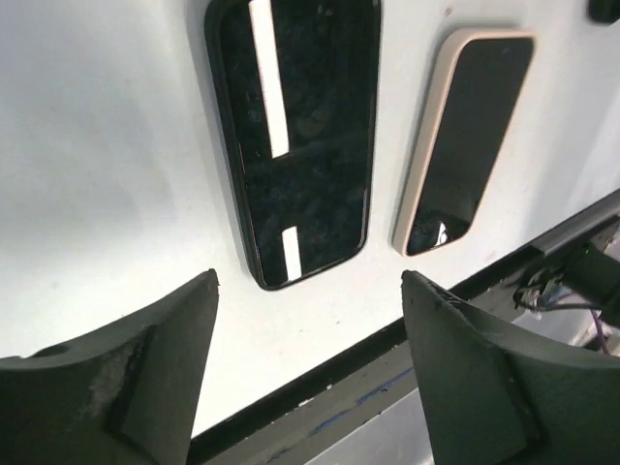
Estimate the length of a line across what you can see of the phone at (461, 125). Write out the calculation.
Actual size ≈ 14.7 cm
Edges: (419, 252), (494, 29)
Apparent size = √((494 - 419)² + (252 - 29)²) = 235 px
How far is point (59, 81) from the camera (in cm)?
12.4
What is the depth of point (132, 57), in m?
0.13
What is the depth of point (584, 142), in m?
0.35
